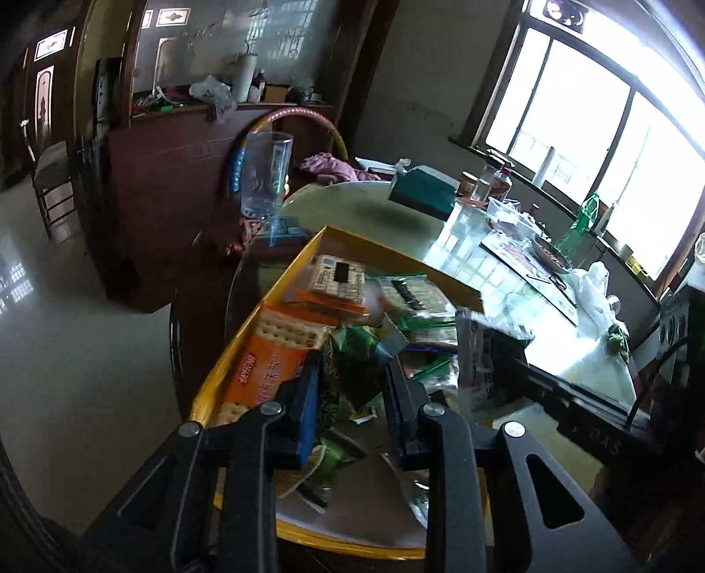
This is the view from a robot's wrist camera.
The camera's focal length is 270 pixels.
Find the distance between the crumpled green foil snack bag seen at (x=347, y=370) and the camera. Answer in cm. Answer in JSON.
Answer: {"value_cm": 11.2}
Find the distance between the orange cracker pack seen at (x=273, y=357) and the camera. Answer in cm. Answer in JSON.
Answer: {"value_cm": 19.8}
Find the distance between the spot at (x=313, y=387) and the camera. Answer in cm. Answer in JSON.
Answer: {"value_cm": 9.5}
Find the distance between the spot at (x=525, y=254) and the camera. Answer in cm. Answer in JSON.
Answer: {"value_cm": 62.6}
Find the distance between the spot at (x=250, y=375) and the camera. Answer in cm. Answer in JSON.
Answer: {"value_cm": 18.7}
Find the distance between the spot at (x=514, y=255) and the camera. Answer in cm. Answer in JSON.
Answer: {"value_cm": 58.6}
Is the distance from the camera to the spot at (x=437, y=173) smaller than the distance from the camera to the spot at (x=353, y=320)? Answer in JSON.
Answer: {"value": false}
